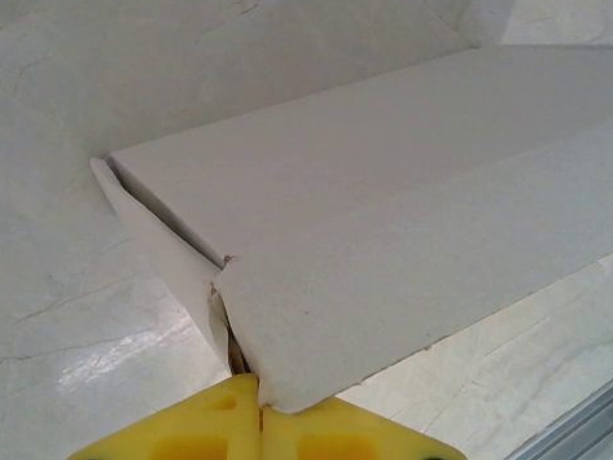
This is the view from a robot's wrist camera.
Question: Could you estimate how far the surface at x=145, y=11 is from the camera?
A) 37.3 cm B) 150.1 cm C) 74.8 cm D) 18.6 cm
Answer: D) 18.6 cm

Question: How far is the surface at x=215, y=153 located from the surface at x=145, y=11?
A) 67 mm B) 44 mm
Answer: A) 67 mm

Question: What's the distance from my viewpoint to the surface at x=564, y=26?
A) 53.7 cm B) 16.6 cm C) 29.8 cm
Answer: C) 29.8 cm

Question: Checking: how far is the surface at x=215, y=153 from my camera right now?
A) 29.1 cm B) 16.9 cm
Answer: B) 16.9 cm

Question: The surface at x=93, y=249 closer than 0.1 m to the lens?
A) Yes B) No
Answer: B) No

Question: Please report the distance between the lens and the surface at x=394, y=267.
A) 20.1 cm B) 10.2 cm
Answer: B) 10.2 cm

